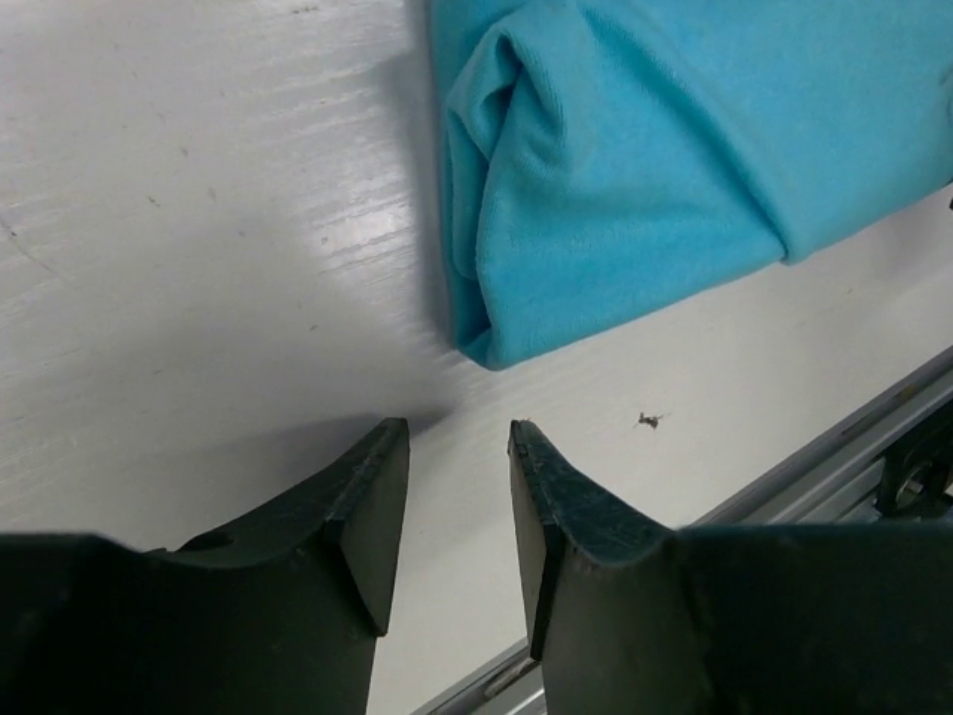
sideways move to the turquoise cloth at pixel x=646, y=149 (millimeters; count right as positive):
43
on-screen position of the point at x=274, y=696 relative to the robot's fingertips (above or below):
below
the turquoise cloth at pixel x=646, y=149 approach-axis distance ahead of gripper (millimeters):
38
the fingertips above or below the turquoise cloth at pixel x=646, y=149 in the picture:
below
